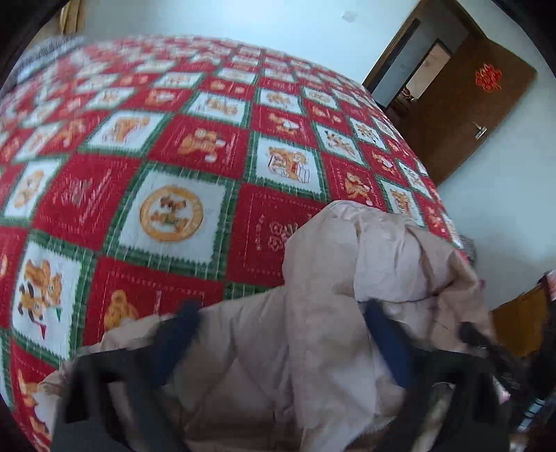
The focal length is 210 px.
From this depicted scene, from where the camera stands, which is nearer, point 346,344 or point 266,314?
point 346,344

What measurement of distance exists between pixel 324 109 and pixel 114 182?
0.367 meters

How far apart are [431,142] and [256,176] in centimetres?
215.9

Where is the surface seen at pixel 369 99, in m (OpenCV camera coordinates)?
(0.307, -0.474, 0.571)

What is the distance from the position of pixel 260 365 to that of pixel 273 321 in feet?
0.090

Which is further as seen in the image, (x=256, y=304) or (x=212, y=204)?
(x=212, y=204)

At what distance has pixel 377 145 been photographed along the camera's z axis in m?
0.345

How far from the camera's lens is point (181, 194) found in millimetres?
154

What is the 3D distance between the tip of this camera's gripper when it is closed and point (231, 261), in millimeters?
40

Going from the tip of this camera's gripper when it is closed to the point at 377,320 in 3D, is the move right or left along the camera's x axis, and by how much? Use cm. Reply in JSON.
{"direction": "right", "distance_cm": 5.1}

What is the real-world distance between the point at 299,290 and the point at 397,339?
56 mm

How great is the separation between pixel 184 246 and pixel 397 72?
389.9cm

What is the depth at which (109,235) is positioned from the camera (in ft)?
0.378

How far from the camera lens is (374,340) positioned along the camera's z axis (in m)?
0.095

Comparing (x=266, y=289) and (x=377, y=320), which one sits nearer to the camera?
(x=377, y=320)

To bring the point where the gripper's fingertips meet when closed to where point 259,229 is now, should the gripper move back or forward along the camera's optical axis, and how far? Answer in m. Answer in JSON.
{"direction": "forward", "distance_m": 0.034}

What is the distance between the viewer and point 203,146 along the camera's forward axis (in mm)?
190

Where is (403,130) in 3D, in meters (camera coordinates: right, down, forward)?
(1.390, -1.204, 1.881)

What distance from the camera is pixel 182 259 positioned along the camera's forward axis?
0.131m

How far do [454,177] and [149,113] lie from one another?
2.107 m

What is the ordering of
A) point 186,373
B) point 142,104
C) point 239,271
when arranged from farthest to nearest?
point 142,104
point 239,271
point 186,373

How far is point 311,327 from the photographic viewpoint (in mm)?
97

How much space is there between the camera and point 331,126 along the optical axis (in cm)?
31.7

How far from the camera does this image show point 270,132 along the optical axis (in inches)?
9.51

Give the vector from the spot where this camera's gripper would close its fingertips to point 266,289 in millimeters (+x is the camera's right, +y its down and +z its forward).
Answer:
(-9, 0, 12)

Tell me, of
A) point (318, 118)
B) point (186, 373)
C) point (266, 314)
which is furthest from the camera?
point (318, 118)

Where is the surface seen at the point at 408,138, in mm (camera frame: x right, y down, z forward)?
(1391, -1067, 1806)
